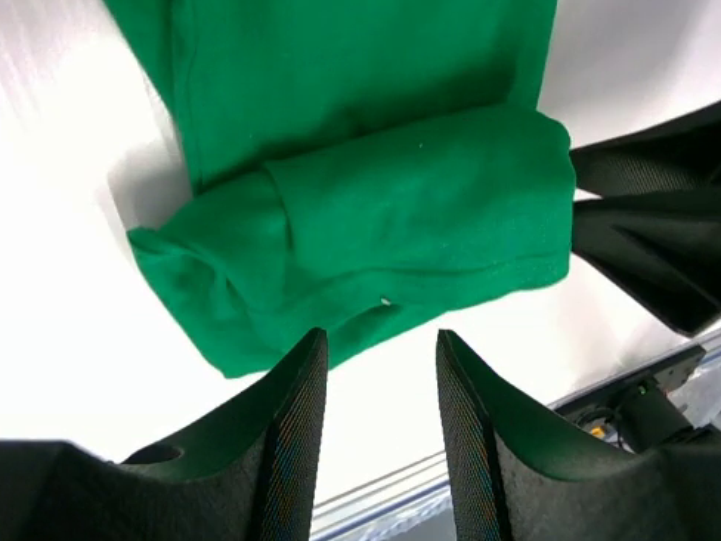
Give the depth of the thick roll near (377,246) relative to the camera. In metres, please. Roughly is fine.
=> roughly 0.22 m
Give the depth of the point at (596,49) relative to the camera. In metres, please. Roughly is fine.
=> roughly 0.26 m
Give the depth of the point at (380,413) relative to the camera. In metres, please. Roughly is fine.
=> roughly 0.40 m
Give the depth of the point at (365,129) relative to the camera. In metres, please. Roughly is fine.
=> roughly 0.22 m
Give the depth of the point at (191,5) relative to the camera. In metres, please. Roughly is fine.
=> roughly 0.16 m
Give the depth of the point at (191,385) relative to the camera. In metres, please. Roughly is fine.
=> roughly 0.30 m
